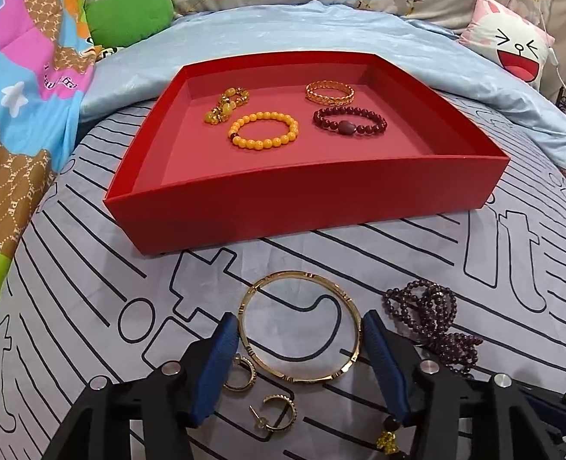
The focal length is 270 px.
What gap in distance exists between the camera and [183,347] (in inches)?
4.62

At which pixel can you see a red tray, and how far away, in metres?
(298, 191), 0.129 metres

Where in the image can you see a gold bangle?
(300, 326)

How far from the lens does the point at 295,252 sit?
149 millimetres

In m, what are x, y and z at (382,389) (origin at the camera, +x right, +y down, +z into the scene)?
(0.036, 0.059, 0.080)

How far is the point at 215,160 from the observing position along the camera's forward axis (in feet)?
0.678

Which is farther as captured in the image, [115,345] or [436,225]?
[436,225]

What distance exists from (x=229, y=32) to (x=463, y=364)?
0.649 meters

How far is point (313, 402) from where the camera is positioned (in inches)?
3.94

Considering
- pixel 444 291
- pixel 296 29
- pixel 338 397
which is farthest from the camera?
pixel 296 29

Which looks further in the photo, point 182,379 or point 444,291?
point 444,291

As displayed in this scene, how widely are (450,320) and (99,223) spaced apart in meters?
0.244

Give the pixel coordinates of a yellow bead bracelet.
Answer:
[264, 132]

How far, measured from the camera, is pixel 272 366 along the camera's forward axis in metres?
0.112

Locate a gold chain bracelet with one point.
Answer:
(329, 92)

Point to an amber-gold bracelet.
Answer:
(226, 104)

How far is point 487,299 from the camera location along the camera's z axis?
122 millimetres

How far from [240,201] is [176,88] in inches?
7.84

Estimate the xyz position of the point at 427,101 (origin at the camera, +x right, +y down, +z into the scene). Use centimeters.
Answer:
(13.3, -12.4, 20.3)

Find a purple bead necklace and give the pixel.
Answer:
(435, 319)

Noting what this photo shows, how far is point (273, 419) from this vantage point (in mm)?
96

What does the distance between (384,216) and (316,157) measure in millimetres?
77

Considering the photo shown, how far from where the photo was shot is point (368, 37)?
0.421m
